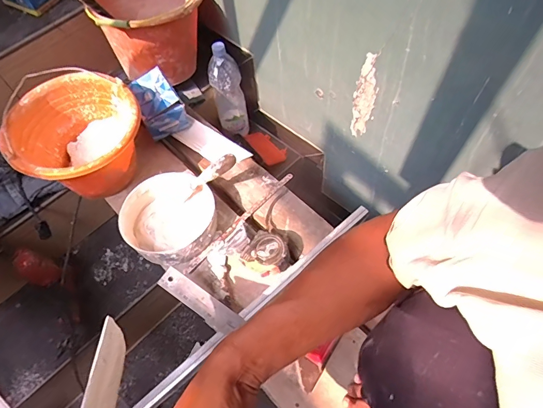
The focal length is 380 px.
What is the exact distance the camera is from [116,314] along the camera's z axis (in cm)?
100.3

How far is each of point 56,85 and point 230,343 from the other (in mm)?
699

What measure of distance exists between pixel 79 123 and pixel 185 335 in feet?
2.151

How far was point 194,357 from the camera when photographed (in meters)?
0.614

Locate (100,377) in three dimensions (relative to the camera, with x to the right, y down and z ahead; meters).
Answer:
(-0.171, 0.172, 0.382)

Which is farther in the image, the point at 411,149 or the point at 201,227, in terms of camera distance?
the point at 411,149

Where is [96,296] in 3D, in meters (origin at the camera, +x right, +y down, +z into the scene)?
(-0.464, 0.246, 1.018)

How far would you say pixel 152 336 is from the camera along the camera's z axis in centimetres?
114.5

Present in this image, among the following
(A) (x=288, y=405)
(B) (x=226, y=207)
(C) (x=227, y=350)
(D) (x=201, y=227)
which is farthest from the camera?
(B) (x=226, y=207)

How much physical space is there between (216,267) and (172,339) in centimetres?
53.6

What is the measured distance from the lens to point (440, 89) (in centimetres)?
67.6

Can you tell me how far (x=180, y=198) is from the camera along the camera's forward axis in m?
0.780

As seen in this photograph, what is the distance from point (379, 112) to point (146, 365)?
936mm

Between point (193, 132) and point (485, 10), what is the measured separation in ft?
2.036

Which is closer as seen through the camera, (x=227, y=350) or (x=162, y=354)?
(x=227, y=350)

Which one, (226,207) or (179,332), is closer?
(226,207)

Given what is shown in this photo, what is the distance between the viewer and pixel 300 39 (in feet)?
2.767

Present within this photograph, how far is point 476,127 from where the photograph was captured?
67.6cm

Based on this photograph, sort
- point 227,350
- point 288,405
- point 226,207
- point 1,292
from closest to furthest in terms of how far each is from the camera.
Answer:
point 227,350, point 288,405, point 226,207, point 1,292

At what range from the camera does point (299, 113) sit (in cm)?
103.7

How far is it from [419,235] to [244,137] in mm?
945

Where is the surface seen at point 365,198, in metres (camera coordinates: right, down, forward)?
(0.270, -0.016, 1.103)

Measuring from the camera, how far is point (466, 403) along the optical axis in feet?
0.651
